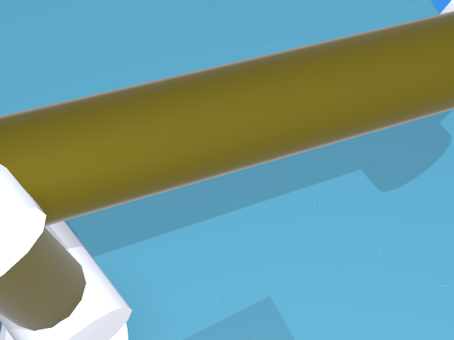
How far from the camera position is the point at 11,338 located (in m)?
0.75

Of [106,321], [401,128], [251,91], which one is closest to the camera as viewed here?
[251,91]

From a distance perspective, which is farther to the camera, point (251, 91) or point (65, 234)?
point (65, 234)

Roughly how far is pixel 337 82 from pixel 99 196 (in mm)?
126

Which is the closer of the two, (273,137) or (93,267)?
(273,137)

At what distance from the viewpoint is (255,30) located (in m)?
0.89

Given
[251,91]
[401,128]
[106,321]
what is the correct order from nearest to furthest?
[251,91], [106,321], [401,128]

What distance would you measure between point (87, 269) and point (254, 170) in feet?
0.73

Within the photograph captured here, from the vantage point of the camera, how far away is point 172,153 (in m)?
0.49

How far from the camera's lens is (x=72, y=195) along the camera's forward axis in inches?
18.43

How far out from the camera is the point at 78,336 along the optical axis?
63.6cm

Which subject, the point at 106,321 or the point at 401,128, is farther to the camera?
the point at 401,128

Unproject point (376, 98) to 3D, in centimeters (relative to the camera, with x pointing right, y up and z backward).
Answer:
(7.0, 3.4, -54.2)

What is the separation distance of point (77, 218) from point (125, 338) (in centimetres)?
10.7

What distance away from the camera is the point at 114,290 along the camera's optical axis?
0.66 m

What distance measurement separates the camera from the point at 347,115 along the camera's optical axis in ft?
1.76

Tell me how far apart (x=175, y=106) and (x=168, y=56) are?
0.39 meters

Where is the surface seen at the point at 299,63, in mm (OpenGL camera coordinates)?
(33, 49, -528)

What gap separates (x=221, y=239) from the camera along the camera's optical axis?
820mm

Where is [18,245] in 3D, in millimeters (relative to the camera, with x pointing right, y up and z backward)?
(-84, -30, -465)

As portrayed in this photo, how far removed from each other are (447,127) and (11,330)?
0.38m

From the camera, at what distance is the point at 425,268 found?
82.1 centimetres

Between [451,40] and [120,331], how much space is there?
30.9 cm
